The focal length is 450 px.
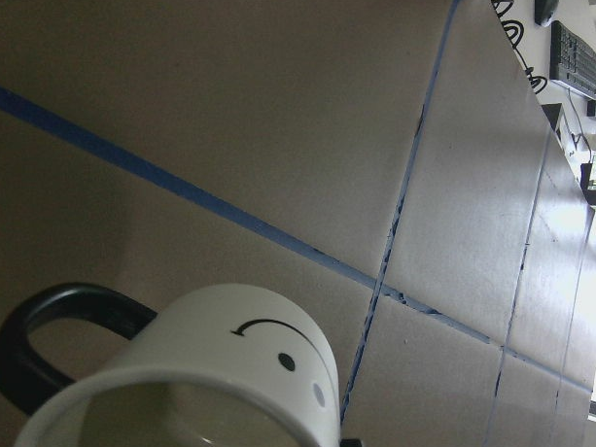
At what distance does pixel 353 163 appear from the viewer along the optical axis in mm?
389

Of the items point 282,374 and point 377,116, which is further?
point 377,116

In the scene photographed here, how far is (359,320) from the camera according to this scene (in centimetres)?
41.6

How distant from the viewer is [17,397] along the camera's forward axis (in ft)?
0.407

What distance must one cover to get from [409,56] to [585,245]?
2.692 feet

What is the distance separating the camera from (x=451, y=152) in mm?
515

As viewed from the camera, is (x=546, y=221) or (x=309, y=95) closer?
(x=309, y=95)

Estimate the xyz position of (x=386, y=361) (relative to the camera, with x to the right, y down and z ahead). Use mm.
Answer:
(89, 140, 456)

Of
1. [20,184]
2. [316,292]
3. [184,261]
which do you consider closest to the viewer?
[20,184]

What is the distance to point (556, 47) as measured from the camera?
3.461 feet

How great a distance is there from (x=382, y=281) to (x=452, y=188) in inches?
6.42

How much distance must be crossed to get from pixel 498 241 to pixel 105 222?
55.5cm

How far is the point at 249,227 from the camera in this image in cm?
31.3

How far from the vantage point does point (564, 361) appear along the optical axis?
0.967 metres

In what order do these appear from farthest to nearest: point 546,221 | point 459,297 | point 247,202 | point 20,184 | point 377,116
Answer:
point 546,221, point 459,297, point 377,116, point 247,202, point 20,184

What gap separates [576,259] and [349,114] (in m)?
0.828

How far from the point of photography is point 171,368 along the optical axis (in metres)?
0.111

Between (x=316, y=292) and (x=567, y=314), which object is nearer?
(x=316, y=292)

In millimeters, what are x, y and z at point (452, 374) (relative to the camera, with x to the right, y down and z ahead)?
(195, 191, 569)

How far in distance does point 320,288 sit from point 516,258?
0.458 m

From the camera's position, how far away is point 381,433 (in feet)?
1.516

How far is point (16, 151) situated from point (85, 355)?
109 millimetres

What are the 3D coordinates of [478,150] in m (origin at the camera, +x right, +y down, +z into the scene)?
(0.228, -0.093, 0.567)
